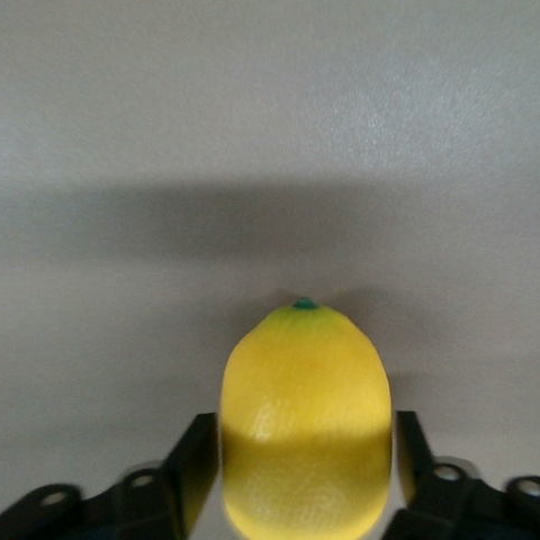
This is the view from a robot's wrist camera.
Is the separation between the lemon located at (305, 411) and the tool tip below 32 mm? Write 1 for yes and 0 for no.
0
